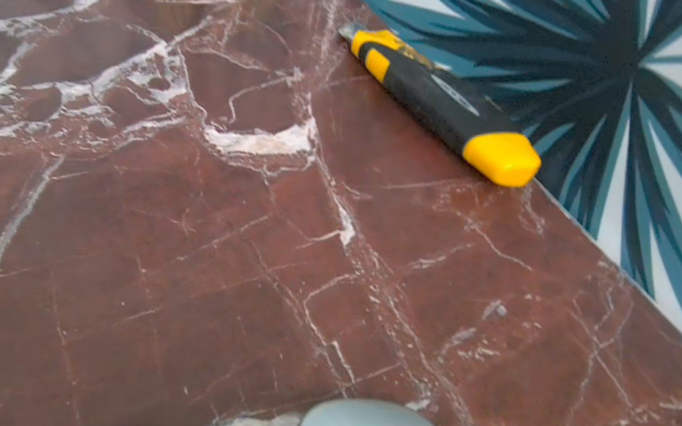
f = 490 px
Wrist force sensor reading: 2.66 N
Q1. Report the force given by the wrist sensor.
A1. The wrist sensor reads 2.66 N.

Q2. Please report the distance between the lens and the spot at pixel (66, 282). [metres] Leave out the unit.
A2. 0.205

Q3. What's the distance from my viewpoint to the yellow-and-black utility knife @ (444, 101)? [metres] Leave out the unit.
A3. 0.301

Q4. From the camera's viewpoint, is the spot at pixel (548, 391) closer in than the spot at pixel (112, 59)? (yes/no)
A4. Yes

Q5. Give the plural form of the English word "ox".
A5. Oxen

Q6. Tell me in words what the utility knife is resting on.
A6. A reddish-brown veined stone surface

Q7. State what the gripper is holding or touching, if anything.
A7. Nothing that can be seen

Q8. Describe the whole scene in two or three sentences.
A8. A yellow and black utility knife lies on a reddish-brown stone surface with white veins. Beside it, at the upper right, is something with a blue, dark teal and white leaf-like pattern. A smooth, pale grey rounded shape pokes into view at the bottom edge.

